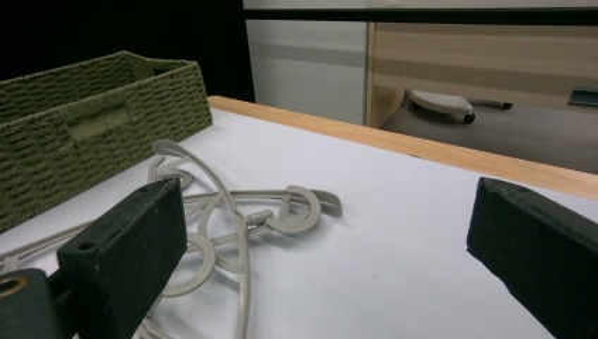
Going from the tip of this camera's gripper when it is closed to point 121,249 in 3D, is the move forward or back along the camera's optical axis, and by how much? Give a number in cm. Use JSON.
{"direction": "back", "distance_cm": 5.0}

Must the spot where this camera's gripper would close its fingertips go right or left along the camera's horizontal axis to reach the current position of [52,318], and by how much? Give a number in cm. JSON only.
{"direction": "left", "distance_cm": 4.7}

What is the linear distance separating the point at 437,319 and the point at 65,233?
40.2cm

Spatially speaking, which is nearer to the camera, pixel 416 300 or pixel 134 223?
pixel 134 223

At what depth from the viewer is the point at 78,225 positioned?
380mm

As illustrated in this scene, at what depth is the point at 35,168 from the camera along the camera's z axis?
1.277 feet

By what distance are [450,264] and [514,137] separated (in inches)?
66.31

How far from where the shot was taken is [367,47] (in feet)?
4.795

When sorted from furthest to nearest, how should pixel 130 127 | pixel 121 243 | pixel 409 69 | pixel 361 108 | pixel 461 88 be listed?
pixel 361 108
pixel 409 69
pixel 461 88
pixel 130 127
pixel 121 243

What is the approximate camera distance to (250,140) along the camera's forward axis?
1.749 feet

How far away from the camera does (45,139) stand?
1.281 feet

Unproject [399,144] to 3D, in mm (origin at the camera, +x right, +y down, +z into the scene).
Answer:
(168, -40, 509)

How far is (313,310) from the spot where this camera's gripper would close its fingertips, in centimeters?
19.0

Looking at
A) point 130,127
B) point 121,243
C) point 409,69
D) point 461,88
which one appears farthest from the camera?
point 409,69

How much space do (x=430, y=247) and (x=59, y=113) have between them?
477mm

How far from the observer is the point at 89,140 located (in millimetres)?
431

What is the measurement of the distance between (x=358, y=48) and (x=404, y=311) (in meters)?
1.409

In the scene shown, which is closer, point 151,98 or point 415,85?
point 151,98

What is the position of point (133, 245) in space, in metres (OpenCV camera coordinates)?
(-0.036, 0.016, 0.066)

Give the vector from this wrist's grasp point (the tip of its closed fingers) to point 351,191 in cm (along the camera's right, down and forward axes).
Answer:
(6.0, 2.2, 28.3)

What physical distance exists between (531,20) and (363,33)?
0.702 metres

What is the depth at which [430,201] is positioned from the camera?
1.207 ft

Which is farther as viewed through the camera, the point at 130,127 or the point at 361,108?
the point at 361,108

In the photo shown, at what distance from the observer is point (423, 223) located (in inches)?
13.27

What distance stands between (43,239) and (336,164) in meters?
0.371

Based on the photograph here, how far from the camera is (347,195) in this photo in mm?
389

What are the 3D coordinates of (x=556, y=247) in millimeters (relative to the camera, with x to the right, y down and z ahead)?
(58, 18, 68)
